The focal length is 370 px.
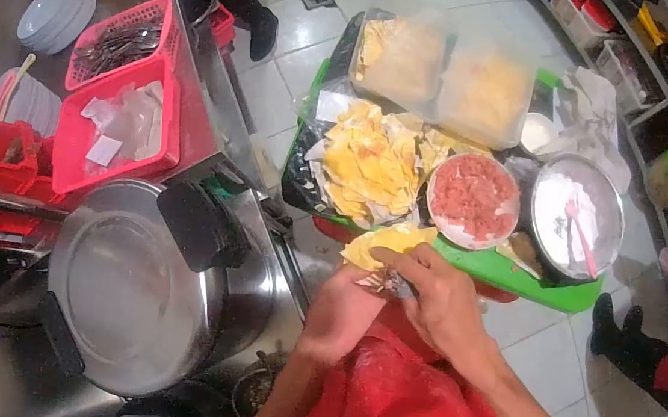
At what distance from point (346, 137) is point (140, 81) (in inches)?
18.49

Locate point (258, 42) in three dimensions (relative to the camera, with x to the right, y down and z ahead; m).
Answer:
(-0.382, -0.885, 1.776)

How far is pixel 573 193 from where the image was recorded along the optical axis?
2.121ft

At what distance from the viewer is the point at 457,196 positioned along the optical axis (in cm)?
63.6

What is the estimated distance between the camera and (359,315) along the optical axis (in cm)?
41.3

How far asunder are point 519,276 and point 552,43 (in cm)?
190.9

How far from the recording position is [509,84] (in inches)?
24.47

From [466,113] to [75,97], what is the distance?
0.853 metres

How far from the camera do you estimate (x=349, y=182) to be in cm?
63.5

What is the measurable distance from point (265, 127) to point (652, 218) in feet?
6.430

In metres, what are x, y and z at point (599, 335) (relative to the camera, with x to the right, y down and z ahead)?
(1.246, 0.520, 1.318)

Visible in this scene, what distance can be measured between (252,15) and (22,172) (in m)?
1.601

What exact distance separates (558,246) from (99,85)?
1043mm

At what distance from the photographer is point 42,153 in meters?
0.634

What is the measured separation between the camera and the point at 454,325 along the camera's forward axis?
342mm

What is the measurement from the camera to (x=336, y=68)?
0.724 m

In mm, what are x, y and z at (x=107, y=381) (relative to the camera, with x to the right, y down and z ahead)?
(-391, 276, 493)

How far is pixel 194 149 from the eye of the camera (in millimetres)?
716
